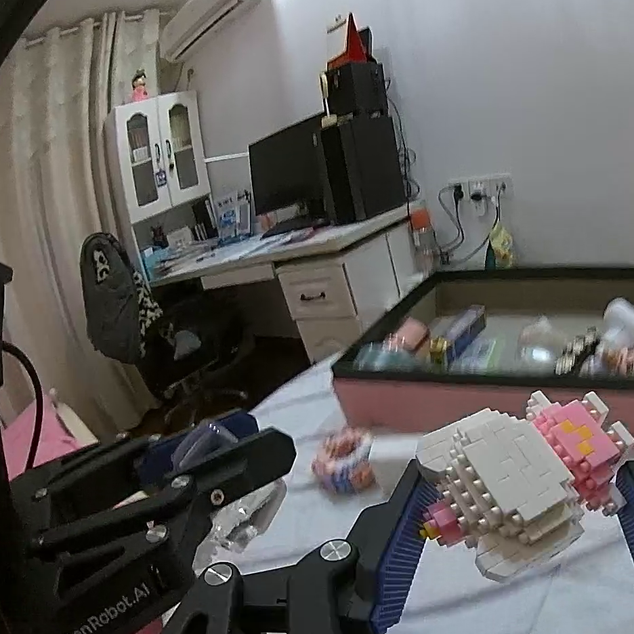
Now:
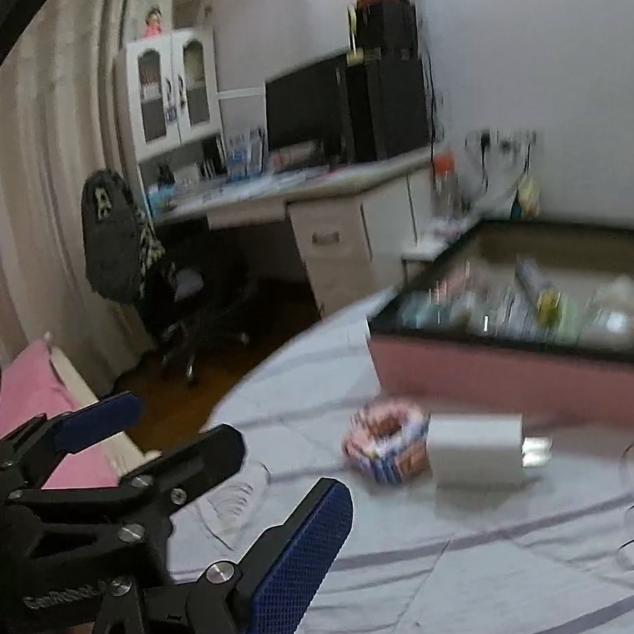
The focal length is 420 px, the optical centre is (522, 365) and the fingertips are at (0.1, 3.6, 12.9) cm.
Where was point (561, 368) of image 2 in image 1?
[492, 394]
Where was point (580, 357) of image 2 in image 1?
[506, 384]
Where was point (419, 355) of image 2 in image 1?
[375, 393]
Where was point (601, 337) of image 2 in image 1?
[527, 366]
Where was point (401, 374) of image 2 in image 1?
[362, 410]
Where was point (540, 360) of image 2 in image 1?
[476, 389]
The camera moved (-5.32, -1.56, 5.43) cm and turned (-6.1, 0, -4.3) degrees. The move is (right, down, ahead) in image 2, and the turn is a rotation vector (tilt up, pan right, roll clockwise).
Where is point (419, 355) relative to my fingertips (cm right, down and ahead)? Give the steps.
In image 1: (375, 393)
Lens distortion: too large to triangulate
Depth ≈ 26.6 cm
Right of the camera ≈ -6.7 cm
Down from the camera ≈ -0.7 cm
From the fingertips = (right, down, depth) - fingertips = (-6.7, -0.7, 26.6) - (0.1, 3.6, 12.9) = (-6.8, -4.3, 13.7) cm
Would the fingertips close on that exact spot? no
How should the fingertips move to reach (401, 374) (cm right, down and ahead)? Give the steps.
In image 1: (362, 410)
Lens distortion: too large to triangulate
Depth ≈ 28.2 cm
Right of the camera ≈ -8.4 cm
Down from the camera ≈ 0.6 cm
From the fingertips = (right, down, depth) - fingertips = (-8.4, 0.6, 28.2) - (0.1, 3.6, 12.9) = (-8.5, -3.0, 15.3) cm
Would the fingertips close on that exact spot? no
